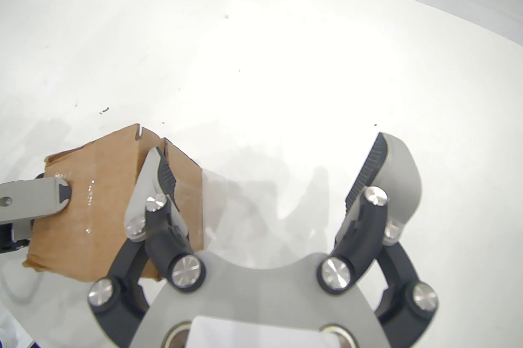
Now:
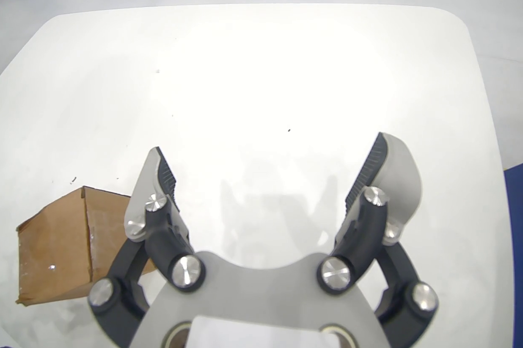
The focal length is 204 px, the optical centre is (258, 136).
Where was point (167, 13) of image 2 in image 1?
out of view
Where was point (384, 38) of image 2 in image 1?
[482, 59]
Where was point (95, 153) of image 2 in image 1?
[137, 87]
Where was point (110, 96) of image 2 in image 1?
[164, 28]
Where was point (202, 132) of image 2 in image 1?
[275, 99]
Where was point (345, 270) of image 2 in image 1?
on the gripper
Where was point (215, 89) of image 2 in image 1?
[294, 55]
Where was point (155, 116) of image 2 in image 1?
[218, 65]
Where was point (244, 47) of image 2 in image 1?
[333, 21]
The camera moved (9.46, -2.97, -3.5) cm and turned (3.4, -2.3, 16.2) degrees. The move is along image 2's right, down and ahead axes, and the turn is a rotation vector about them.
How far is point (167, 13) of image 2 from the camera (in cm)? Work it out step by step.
In image 1: out of view, so can't triangulate
Estimated depth ~ 42.0 cm
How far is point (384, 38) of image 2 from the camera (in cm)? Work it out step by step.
In image 1: (482, 59)
Lens distortion: too large to triangulate
Estimated depth ~ 29.8 cm
